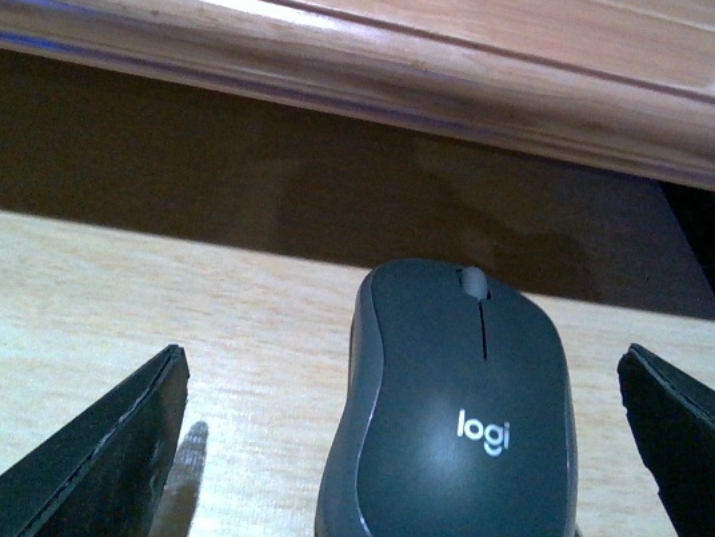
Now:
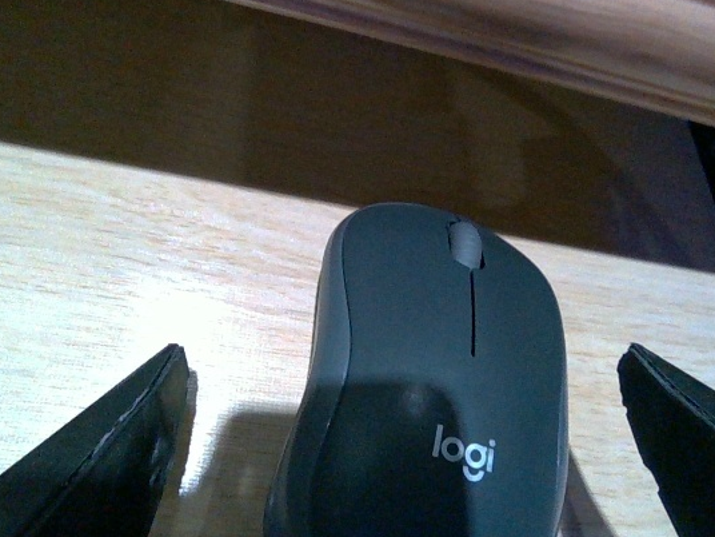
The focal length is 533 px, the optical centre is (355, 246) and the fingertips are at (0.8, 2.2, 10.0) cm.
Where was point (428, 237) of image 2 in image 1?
[442, 278]
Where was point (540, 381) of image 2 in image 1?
[546, 383]
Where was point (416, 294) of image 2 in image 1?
[436, 319]
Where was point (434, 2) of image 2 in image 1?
[430, 93]
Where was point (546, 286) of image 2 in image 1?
[545, 316]
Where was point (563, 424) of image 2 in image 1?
[569, 420]
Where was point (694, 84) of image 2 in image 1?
[639, 145]
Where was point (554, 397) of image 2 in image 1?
[559, 395]
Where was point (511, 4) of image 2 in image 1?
[488, 92]
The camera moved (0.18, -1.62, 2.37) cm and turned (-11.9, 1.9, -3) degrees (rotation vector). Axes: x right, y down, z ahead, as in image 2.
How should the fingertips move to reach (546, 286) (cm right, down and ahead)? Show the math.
Same point in image 1: (545, 316)
Lens distortion: small
Without the rotation = (545, 316) rotated by (11.9, -1.9, 3) degrees = (523, 214)
Shift in y = 214 - 286 = -72 px
Pixels from centre = 214 - 246 = -32 px
Depth = (focal length · move down - pixels from centre · move ahead) / shift = (533 · (-1.62) - (-32) · 2.37) / (-72) = (-863.46 - (-75.84)) / (-72) = -787.62 / (-72) = 10.9 cm
Right of the camera = (x - centre x) · depth / focal length = (546 - 355) · 10.9 / 533 = 3.9 cm
Down from the camera = (y - centre y) · depth / focal length = (286 - 246) · 10.9 / 533 = 0.8 cm
Offset = (right, down, depth) - fingertips = (3.9, 0.8, 10.9) - (0.8, 2.2, 10.0) = (3.1, -1.4, 0.9) cm
Between the fingers? maybe
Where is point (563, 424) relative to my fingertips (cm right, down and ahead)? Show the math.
Same point in image 1: (569, 420)
Lens distortion: small
Without the rotation = (569, 420) rotated by (11.9, -1.9, 3) degrees = (534, 312)
Shift in y = 312 - 424 = -112 px
Pixels from centre = 312 - 246 = 66 px
Depth = (focal length · move down - pixels from centre · move ahead) / shift = (533 · (-1.62) - 66 · 2.37) / (-112) = (-863.46 - 156.42) / (-112) = -1019.88 / (-112) = 9.1 cm
Right of the camera = (x - centre x) · depth / focal length = (563 - 355) · 9.1 / 533 = 3.6 cm
Down from the camera = (y - centre y) · depth / focal length = (424 - 246) · 9.1 / 533 = 3.0 cm
Offset = (right, down, depth) - fingertips = (3.6, 3.0, 9.1) - (0.8, 2.2, 10.0) = (2.8, 0.8, -0.9) cm
Between the fingers? maybe
